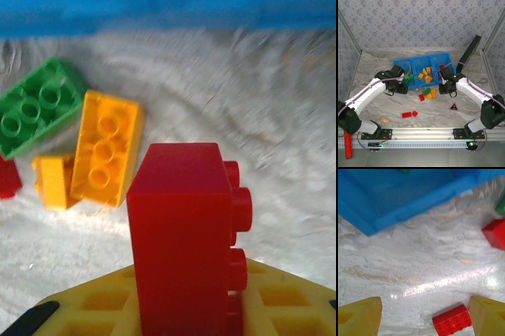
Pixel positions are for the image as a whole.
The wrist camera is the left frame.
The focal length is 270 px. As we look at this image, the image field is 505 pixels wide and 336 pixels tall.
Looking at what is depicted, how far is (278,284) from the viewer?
6.9 centimetres

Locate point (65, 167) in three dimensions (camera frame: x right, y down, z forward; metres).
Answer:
(-0.059, 0.000, 0.164)

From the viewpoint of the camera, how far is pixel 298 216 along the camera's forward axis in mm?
170

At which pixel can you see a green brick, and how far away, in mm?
(33,115), 173 mm

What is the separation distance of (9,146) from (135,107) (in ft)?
0.284

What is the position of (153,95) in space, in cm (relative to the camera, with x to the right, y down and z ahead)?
(-0.9, -4.6, 17.4)

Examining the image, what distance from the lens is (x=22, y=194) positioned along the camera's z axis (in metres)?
0.207

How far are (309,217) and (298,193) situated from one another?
0.059ft

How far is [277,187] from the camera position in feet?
0.557

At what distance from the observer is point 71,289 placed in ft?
0.236

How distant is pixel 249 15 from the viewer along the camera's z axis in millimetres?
118

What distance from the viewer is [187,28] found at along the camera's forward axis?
162 millimetres

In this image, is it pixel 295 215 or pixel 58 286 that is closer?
pixel 295 215

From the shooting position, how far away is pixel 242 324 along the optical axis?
0.064 metres

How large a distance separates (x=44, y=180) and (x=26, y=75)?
0.077 m

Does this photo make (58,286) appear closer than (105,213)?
No

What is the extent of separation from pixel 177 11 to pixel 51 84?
0.292 ft

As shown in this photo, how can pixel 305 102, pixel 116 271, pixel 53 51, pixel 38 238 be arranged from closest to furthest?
1. pixel 116 271
2. pixel 305 102
3. pixel 53 51
4. pixel 38 238
